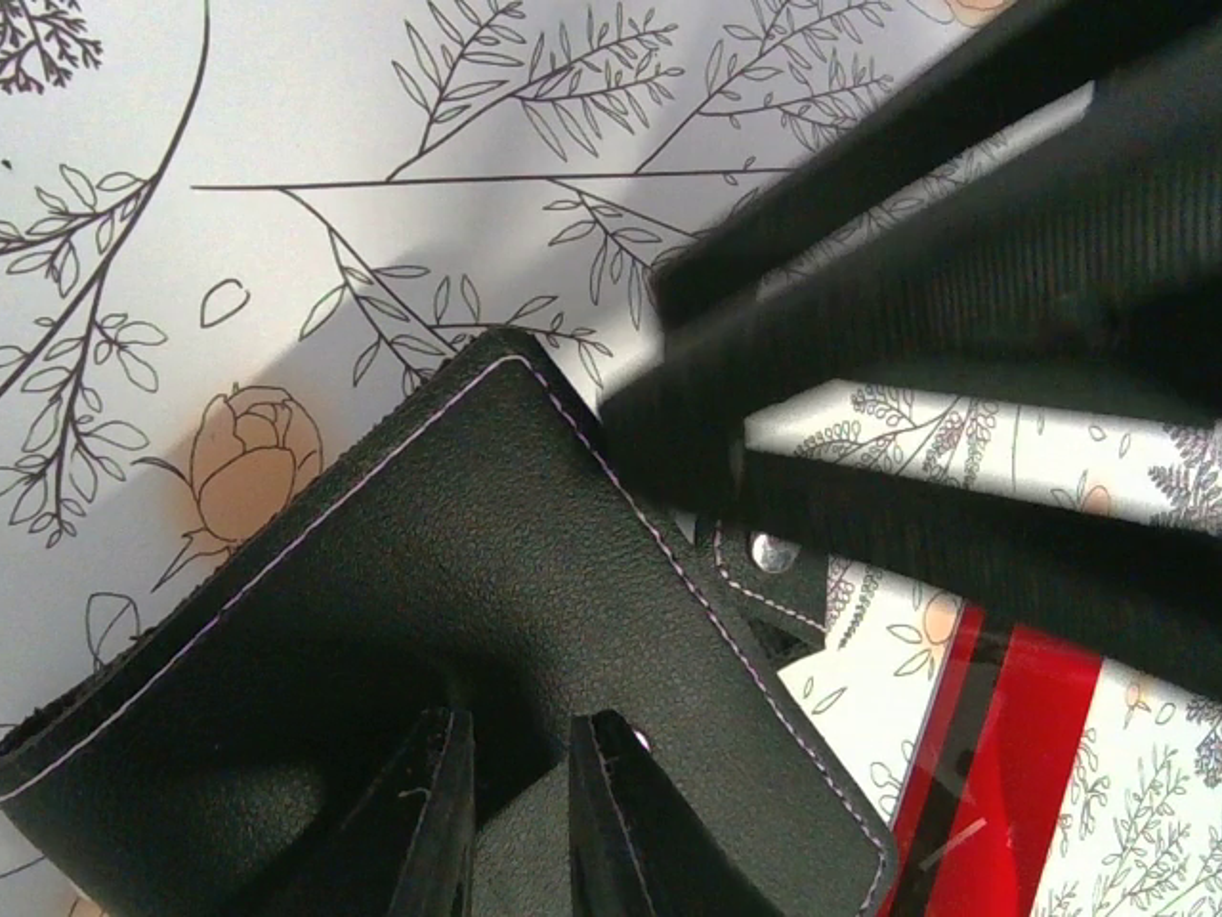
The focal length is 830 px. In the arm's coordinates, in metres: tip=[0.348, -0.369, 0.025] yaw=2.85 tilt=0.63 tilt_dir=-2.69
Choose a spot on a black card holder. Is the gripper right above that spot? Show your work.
Black card holder: pixel (466, 581)
Where the gripper would land: (511, 746)
Offset right in the image ≈ -0.006 m
Offset up in the image ≈ 0.020 m
Image right, in the arm's axes = (cos(yaw), sin(yaw)) = (cos(2.85), sin(2.85)) = (-0.958, 0.287)
Image up, in the arm's axes = (-sin(yaw), cos(yaw)) = (-0.287, -0.958)
Move = offset right × image right + offset up × image up = -0.006 × (-0.958, 0.287) + 0.020 × (-0.287, -0.958) = (0.000, -0.021) m
New position = tip + move = (0.348, -0.369) + (0.000, -0.021) = (0.348, -0.390) m
Distance to move = √(0.000² + (-0.021)²) = 0.021 m
Lined up (within 0.02 m)? 0.021 ≥ 0.02, so no
